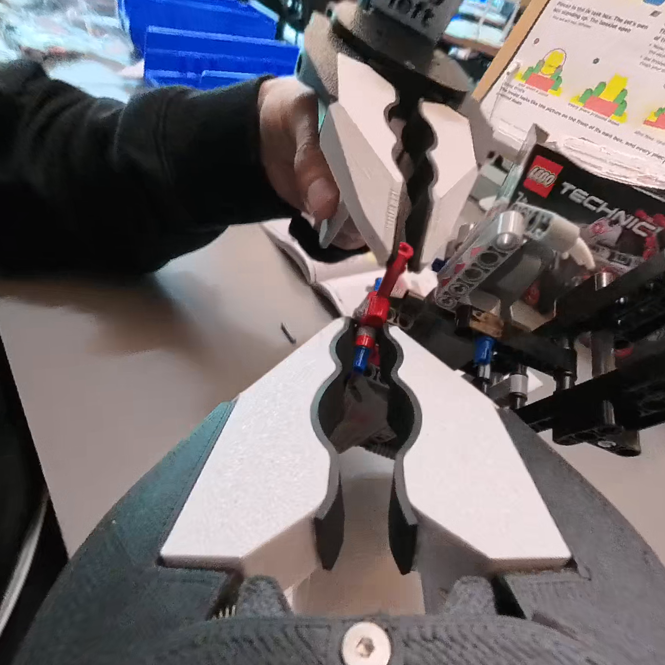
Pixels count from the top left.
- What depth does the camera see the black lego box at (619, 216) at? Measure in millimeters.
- 338 mm
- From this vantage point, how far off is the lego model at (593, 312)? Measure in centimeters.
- 12.3 cm
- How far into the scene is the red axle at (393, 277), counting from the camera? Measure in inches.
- 5.3 in
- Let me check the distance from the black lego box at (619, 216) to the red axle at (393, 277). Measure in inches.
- 12.4 in
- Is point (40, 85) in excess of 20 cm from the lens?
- Yep
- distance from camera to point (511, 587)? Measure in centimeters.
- 5.5 cm
